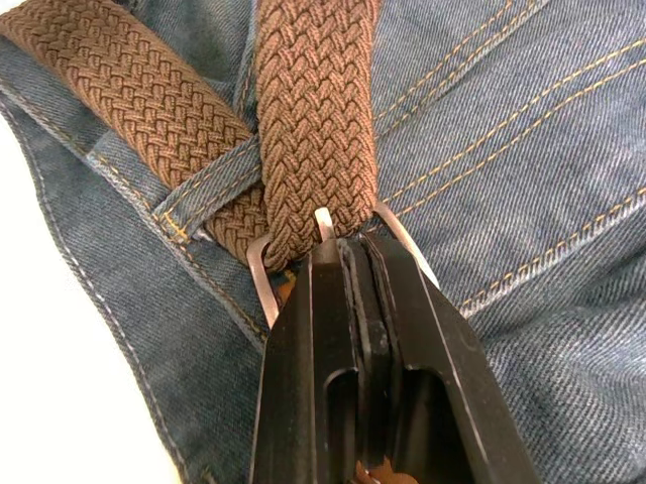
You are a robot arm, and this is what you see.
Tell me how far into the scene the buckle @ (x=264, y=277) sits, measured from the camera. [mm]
It's roughly 100 millimetres from the lens.
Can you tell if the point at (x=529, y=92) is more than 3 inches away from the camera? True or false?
True
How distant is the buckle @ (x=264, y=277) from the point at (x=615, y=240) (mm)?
My estimate is 89 millimetres.
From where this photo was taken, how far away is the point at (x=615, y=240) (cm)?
Estimated at 10.0 centimetres.
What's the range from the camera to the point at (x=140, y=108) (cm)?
Somewhere near 11.4 centimetres.
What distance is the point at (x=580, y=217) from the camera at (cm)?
Its depth is about 10.2 centimetres.
